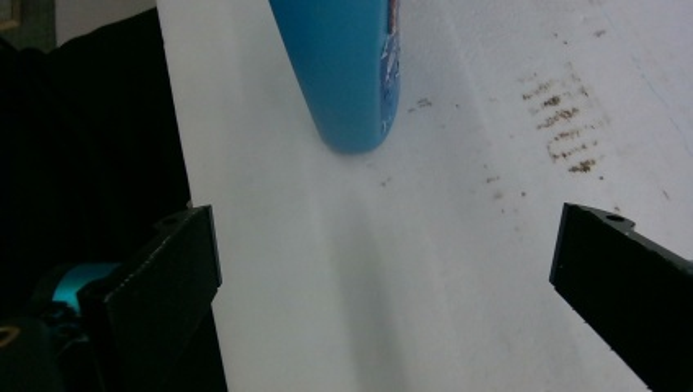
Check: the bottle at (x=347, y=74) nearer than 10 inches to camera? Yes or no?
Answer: yes
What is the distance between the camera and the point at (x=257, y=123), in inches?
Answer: ~9.4 inches
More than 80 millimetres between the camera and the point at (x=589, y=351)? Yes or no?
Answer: yes
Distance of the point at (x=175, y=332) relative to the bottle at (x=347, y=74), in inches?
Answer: ~4.8 inches
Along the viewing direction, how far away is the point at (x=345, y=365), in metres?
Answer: ~0.197 metres
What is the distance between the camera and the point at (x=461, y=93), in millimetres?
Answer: ~231 millimetres
